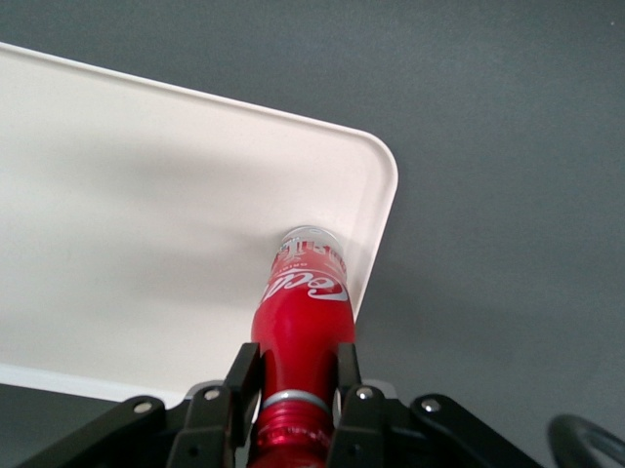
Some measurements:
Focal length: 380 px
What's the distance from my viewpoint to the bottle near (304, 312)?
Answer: 6.1in
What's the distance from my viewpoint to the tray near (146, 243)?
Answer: 11.0in
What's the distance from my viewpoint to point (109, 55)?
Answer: 9.3in
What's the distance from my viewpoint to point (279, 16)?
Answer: 9.2in
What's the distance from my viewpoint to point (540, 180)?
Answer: 10.9in
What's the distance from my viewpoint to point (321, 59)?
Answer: 9.6in
